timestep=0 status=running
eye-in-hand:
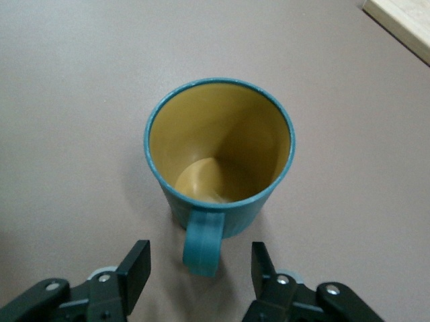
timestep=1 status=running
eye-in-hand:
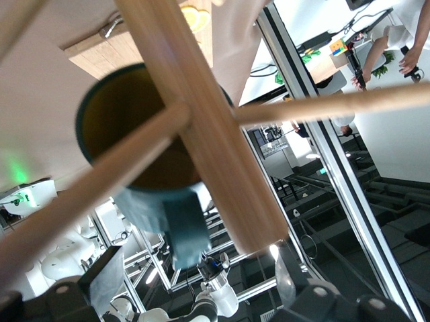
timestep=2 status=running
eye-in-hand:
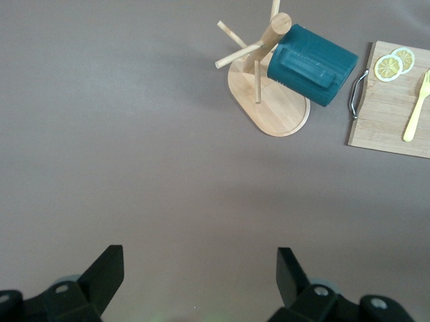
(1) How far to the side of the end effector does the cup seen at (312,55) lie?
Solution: I'd say 13.0 centimeters to the right.
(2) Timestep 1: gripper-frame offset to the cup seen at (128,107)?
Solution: About 4.4 centimeters to the left, 9.7 centimeters up and 0.2 centimeters forward.
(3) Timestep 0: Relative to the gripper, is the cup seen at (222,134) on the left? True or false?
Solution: False
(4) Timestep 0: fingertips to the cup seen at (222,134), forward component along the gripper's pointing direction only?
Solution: Close to 5.5 centimeters.
